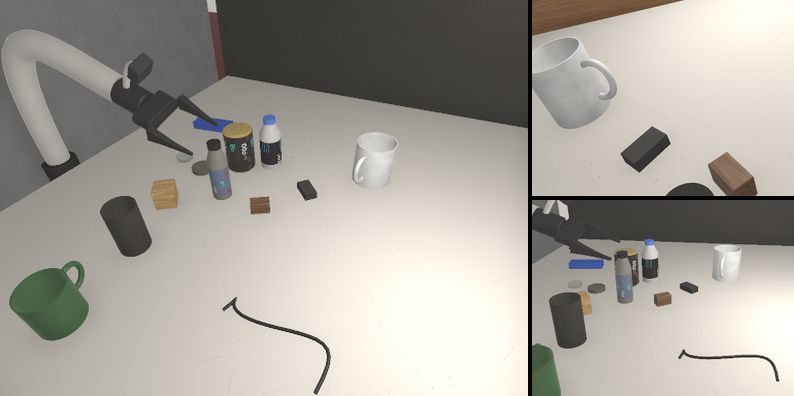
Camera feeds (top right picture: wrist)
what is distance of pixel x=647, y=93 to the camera About 51.2 cm from the camera.
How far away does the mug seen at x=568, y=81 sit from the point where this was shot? The mug seen at x=568, y=81 sits about 45.5 cm away.
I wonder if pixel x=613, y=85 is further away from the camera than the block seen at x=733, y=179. yes
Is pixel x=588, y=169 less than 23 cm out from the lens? no
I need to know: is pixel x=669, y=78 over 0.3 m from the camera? yes
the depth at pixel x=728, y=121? Approximately 41.3 cm.
